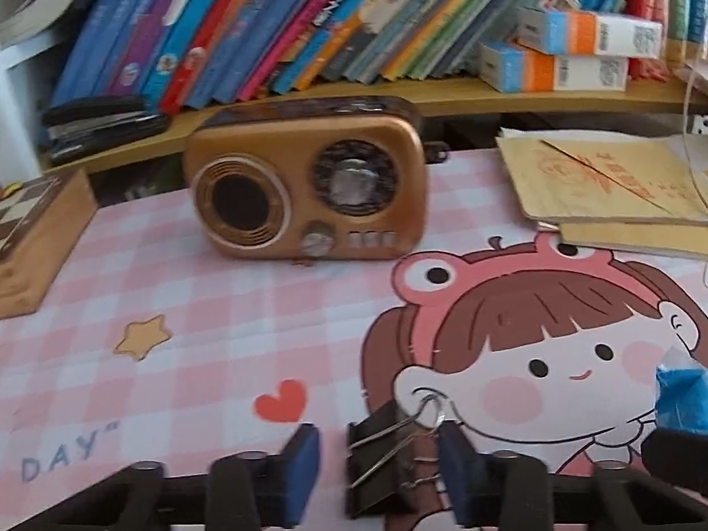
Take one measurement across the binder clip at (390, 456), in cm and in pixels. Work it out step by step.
Actual span ≈ 3.0 cm
Edges: (347, 456), (424, 457)
Span in the image = √((424 - 347)² + (457 - 456)²) = 77 px
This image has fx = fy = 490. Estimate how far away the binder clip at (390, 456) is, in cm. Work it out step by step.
Distance from the camera = focal length · actual span / span in the image = 490 · 3.0 / 77 = 19.1 cm
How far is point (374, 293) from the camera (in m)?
0.263
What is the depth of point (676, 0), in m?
0.435
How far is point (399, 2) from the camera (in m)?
0.388
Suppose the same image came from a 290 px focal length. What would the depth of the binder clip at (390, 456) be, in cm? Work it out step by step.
Distance from the camera = focal length · actual span / span in the image = 290 · 3.0 / 77 = 11.3 cm
